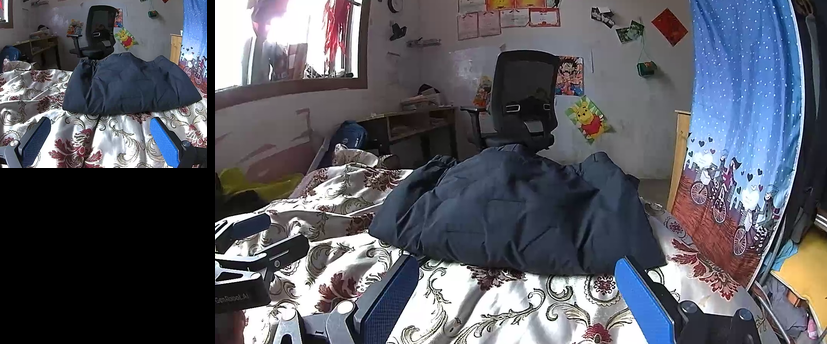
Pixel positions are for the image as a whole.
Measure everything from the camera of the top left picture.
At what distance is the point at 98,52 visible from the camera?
4.072 feet

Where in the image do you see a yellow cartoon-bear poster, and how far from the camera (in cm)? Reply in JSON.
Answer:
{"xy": [126, 38], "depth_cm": 200.4}

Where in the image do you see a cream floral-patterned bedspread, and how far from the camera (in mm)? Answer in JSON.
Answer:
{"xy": [8, 108], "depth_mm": 269}

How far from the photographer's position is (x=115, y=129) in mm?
339

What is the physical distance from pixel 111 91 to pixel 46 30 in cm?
174.2

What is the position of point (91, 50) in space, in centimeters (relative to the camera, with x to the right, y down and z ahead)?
(-12.4, -36.1, 122.8)

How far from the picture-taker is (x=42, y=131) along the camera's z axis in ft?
0.291

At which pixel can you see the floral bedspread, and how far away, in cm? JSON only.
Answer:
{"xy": [79, 146], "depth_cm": 27.0}

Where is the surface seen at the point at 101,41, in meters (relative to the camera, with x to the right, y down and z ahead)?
(-0.021, -0.457, 1.227)

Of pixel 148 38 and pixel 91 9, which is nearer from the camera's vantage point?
pixel 91 9

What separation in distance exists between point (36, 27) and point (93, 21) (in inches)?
48.14

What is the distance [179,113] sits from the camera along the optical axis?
1.175ft

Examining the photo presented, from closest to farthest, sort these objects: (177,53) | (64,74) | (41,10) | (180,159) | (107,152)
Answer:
1. (180,159)
2. (107,152)
3. (64,74)
4. (177,53)
5. (41,10)

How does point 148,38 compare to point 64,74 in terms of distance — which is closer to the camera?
point 64,74

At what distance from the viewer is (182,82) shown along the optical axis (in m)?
0.385

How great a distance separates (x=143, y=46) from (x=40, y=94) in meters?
2.071

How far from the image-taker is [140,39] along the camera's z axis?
6.677ft

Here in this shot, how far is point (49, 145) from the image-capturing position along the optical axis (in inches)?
9.33

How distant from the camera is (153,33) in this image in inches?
78.49

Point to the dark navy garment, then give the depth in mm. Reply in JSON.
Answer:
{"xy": [129, 85], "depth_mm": 367}

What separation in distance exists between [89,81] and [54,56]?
1.793 meters
